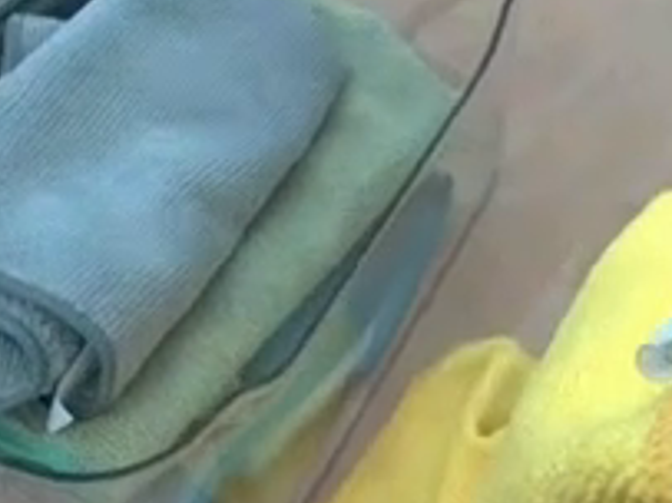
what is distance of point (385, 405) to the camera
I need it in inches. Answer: ~15.0 inches
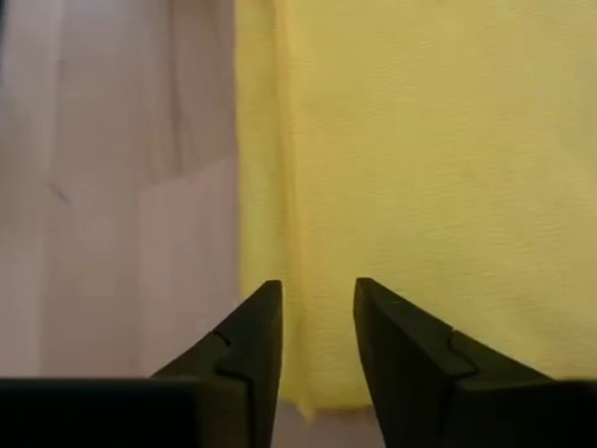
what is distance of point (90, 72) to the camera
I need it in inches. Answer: ~7.9 inches
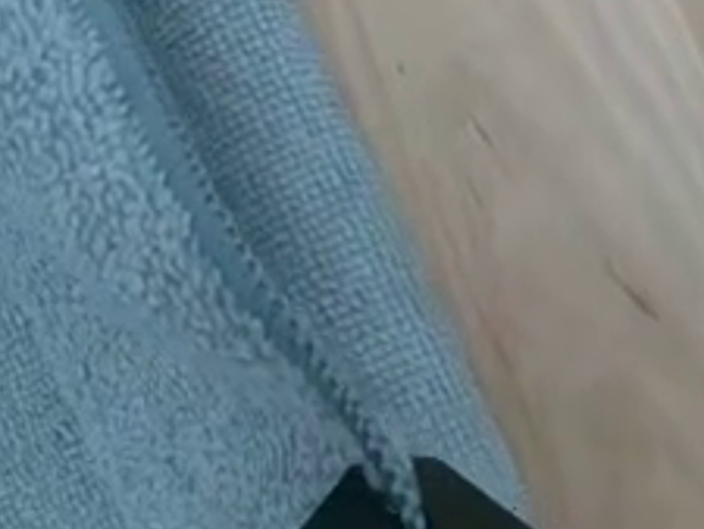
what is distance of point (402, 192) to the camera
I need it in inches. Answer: ~6.7 inches
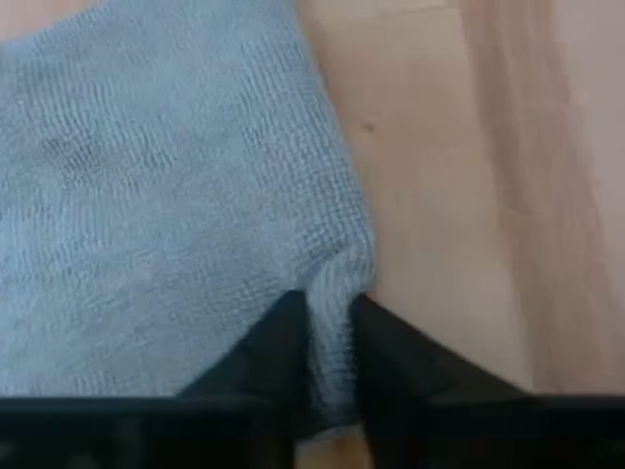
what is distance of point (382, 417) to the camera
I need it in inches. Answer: ~3.0 inches
